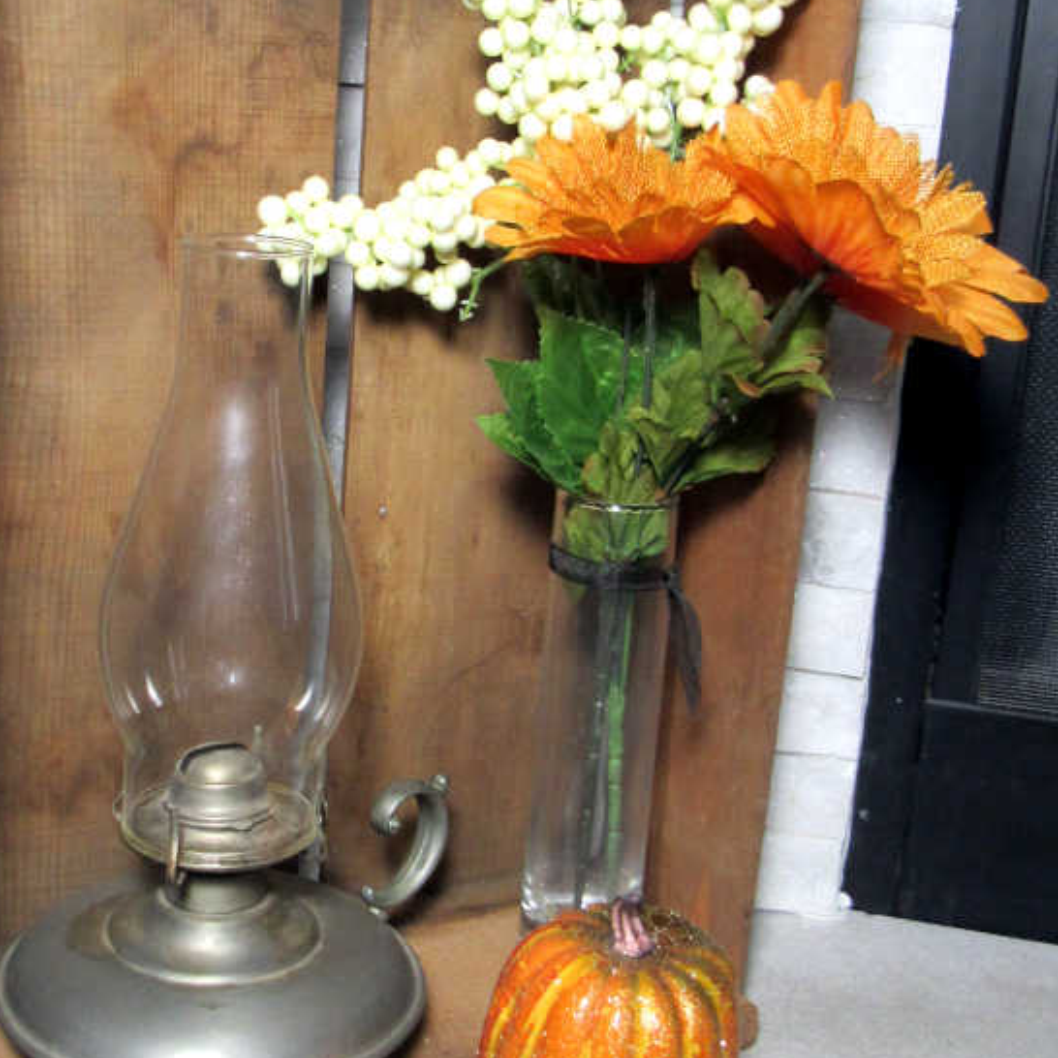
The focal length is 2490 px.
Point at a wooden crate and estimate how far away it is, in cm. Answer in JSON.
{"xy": [154, 126], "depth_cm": 87.9}
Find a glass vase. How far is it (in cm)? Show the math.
Pixel: (599, 706)
Endpoints: (576, 907), (619, 508)
Apparent span = sqrt((619 - 576)**2 + (907 - 508)**2) = 401 px
True span ~ 13.9 cm
Distance from the camera = focal length * true span / apparent span = 2490 * 13.9 / 401 = 86.3 cm
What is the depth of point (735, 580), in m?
0.904
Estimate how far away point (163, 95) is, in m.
0.879
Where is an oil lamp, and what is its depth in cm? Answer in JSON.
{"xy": [225, 746], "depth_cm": 84.6}
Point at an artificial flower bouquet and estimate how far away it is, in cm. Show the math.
Pixel: (661, 214)
Endpoints: (307, 179), (1022, 336)
Apparent span = sqrt((1022 - 307)**2 + (336 - 179)**2) = 732 px
True span ~ 24.9 cm
Distance from the camera = focal length * true span / apparent span = 2490 * 24.9 / 732 = 84.7 cm
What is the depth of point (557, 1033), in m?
0.772
